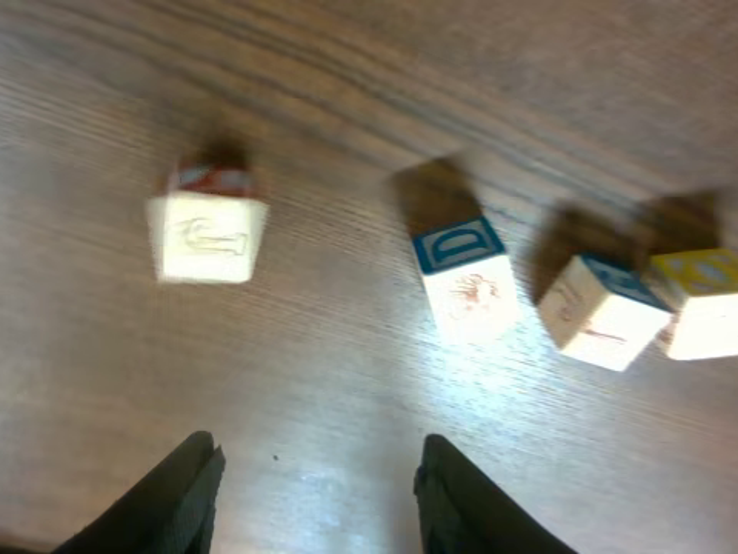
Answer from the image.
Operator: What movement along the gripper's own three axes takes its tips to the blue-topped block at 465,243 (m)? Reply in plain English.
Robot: To get to the blue-topped block at 465,243: 0.053 m to the right, 0.007 m up and 0.097 m forward.
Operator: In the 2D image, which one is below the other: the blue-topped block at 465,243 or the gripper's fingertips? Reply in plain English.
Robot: In the 2D image, the gripper's fingertips are below the blue-topped block at 465,243.
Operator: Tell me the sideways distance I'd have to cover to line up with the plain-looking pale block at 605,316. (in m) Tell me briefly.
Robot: Maybe 0.105 m to the right.
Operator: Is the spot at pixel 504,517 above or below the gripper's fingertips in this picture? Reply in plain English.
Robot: The spot at pixel 504,517 appears below the gripper's fingertips in the picture.
